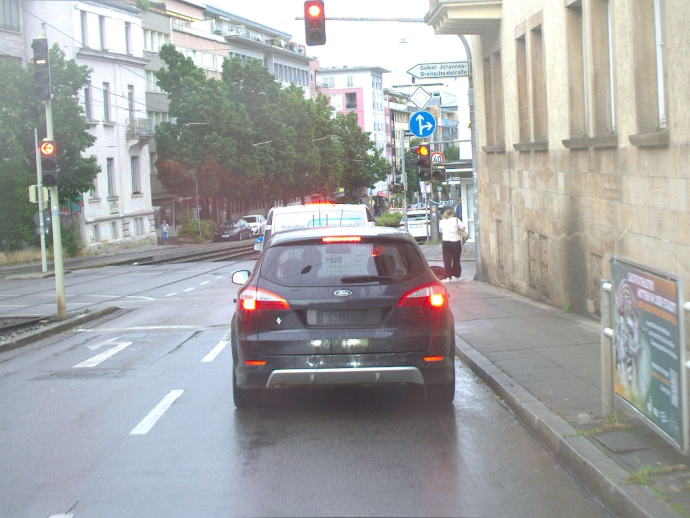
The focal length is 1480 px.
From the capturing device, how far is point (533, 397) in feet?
37.5

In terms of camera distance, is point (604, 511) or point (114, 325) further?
point (114, 325)

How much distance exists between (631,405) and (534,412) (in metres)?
0.84

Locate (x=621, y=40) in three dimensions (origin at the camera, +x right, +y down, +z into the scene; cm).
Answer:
(332, -261, 1773)

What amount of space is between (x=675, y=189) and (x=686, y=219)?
0.59 m

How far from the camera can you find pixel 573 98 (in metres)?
20.4

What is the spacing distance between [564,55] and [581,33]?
4.78 feet

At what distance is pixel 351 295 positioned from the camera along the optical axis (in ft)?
36.6

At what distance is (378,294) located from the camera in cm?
1111

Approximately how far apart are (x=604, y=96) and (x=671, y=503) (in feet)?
38.6

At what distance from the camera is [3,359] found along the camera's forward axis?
17.3m

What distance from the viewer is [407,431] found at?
36.0 feet

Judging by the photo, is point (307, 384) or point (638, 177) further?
point (638, 177)

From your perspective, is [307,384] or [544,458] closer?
[544,458]

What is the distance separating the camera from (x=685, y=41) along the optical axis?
13678 mm

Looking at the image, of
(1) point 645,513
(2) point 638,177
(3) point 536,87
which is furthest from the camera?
(3) point 536,87

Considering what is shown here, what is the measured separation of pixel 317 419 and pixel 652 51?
6.24 m

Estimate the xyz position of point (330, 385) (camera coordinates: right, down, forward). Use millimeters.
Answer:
(-116, 1006, 11854)

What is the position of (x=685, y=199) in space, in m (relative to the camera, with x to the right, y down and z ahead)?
(3.25, -0.56, 14.08)

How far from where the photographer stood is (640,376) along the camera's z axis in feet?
29.5

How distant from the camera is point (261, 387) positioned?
11.4 m

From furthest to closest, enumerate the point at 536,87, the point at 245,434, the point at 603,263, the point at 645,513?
the point at 536,87, the point at 603,263, the point at 245,434, the point at 645,513

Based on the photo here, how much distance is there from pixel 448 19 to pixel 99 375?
16.0m
